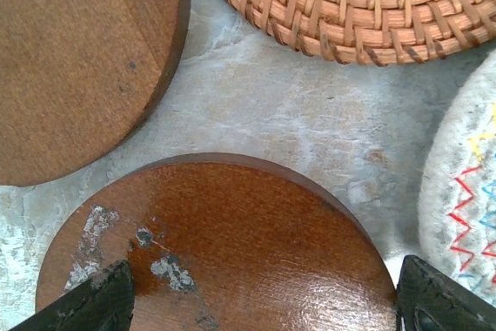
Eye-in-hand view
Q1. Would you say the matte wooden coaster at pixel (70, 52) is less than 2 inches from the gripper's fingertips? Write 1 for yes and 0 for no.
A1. 0

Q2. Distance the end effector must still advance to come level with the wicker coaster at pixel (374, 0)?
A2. Roughly 0.8 inches ahead of the tips.

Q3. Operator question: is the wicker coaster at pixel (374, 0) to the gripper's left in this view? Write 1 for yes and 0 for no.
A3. 0

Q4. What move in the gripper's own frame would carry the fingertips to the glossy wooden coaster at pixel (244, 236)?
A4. To get to the glossy wooden coaster at pixel (244, 236): 0.2 inches to the left, 0.5 inches up and 0.0 inches forward.

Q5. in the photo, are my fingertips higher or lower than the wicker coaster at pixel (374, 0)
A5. The fingertips are lower in the photo.

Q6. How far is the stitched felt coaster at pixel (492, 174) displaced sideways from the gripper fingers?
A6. I'd say 2.2 inches to the right.

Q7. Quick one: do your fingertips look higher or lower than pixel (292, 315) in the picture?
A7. In the picture, the fingertips appear higher than pixel (292, 315).

